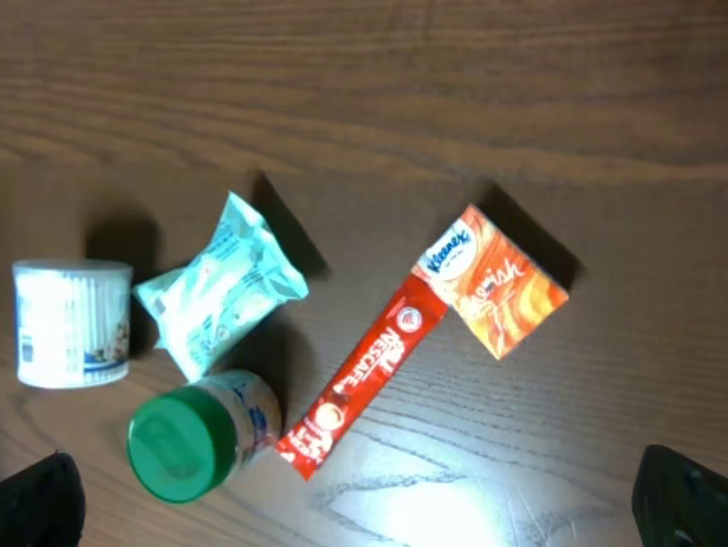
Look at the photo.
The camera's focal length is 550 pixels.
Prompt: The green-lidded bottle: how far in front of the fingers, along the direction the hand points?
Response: 7.0 in

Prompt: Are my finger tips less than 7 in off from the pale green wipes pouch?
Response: no

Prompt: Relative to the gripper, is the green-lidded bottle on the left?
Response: yes

